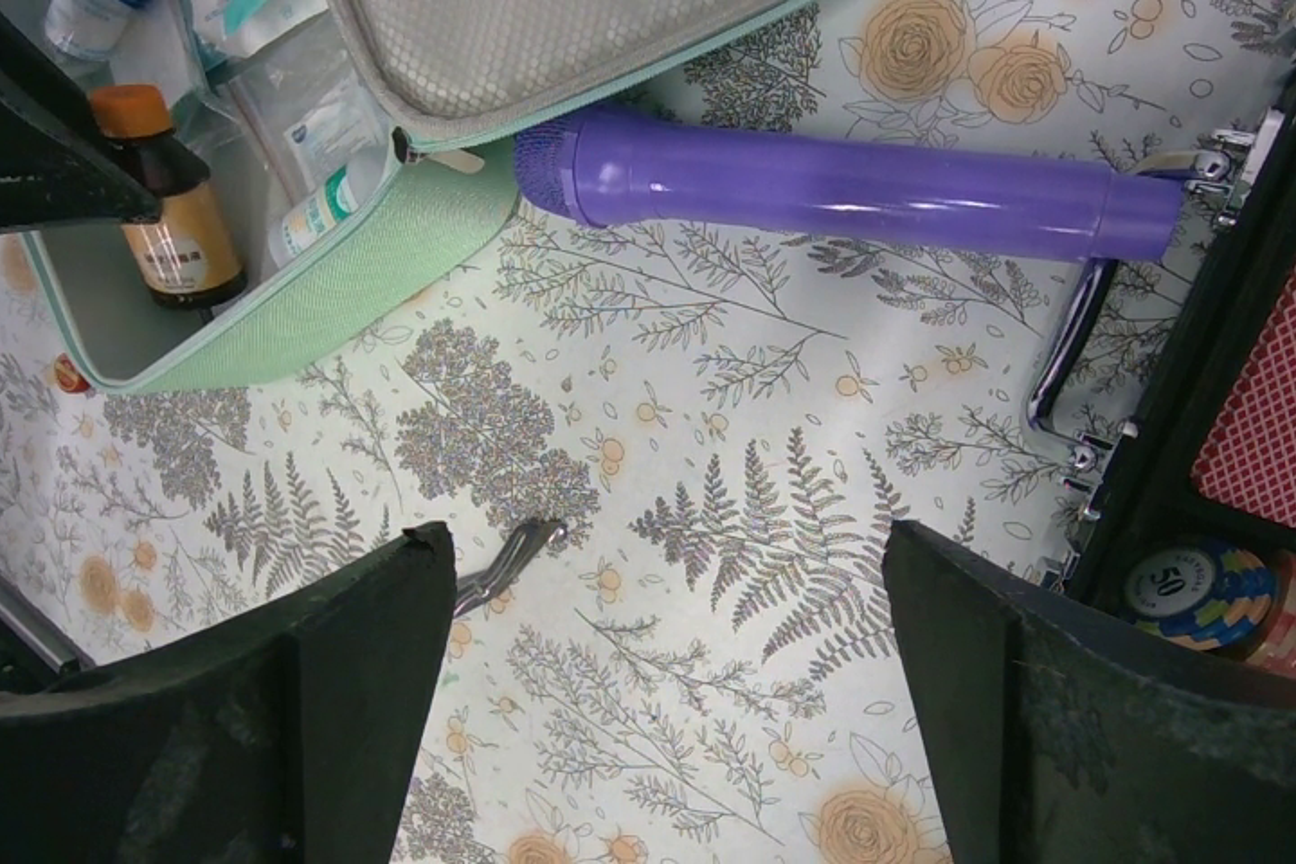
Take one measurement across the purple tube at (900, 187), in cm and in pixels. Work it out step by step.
Actual size ≈ 22.7 cm
Edge pixels: (518, 160), (1180, 208)
Size in the image = √((1180 - 518)² + (208 - 160)²) = 664 px
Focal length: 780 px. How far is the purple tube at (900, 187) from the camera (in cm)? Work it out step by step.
Depth = focal length · actual size / size in the image = 780 · 22.7 / 664 = 26.7 cm
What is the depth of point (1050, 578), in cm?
26.1
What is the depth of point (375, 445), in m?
0.406
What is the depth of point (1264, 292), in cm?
22.9
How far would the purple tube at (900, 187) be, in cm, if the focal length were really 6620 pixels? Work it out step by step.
Depth = focal length · actual size / size in the image = 6620 · 22.7 / 664 = 226.3 cm
